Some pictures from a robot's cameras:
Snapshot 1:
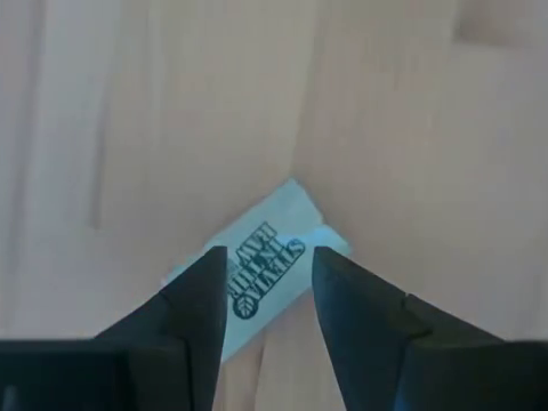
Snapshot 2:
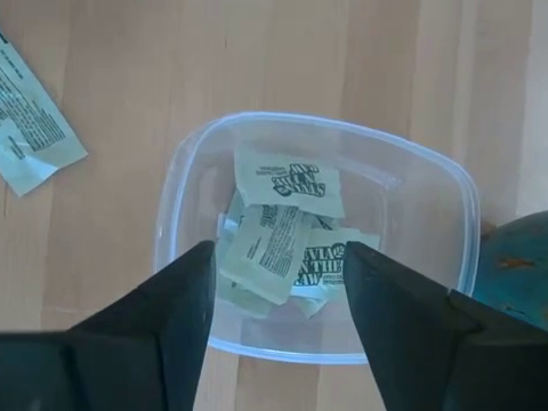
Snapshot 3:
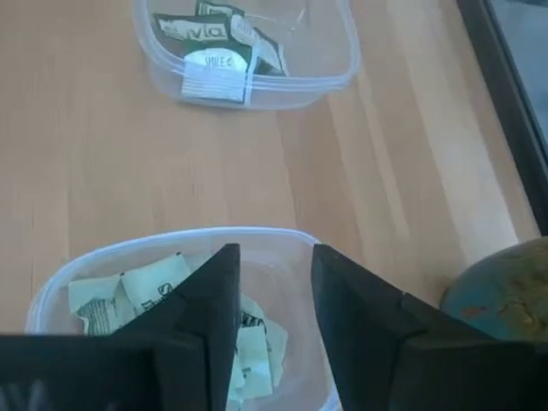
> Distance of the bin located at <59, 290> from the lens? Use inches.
7.2 inches
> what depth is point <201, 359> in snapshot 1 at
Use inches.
2.5 inches
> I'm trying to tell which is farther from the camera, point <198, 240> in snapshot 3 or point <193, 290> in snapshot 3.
point <198, 240> in snapshot 3
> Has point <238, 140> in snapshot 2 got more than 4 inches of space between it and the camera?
yes
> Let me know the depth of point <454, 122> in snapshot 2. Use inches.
9.6 inches
